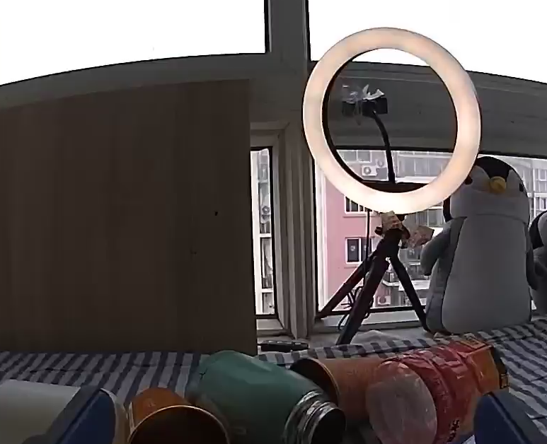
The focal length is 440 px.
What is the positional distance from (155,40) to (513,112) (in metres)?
0.637

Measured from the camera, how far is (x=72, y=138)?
62.4cm

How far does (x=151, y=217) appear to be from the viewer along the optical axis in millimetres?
614

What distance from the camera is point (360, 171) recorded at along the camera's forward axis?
649 mm

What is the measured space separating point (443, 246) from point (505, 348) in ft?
0.671

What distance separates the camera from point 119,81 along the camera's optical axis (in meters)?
0.665

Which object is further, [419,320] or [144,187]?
[419,320]

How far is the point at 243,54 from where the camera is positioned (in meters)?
0.677

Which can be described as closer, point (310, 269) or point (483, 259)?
point (483, 259)

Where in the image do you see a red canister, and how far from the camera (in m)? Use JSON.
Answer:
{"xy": [431, 397], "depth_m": 0.272}

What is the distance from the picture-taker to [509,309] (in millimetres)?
600

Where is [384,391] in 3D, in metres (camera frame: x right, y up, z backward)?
(0.087, -0.132, -0.316)

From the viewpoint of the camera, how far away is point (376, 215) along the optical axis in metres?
0.629

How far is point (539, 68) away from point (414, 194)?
0.487 m

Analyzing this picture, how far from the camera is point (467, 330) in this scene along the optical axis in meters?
0.608

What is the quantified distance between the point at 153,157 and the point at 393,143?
365mm

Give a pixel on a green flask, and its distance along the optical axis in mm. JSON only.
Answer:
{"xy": [270, 405], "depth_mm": 294}

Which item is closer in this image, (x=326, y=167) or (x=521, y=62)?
(x=326, y=167)

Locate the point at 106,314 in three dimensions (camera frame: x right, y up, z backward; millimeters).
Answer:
(-245, -130, -595)
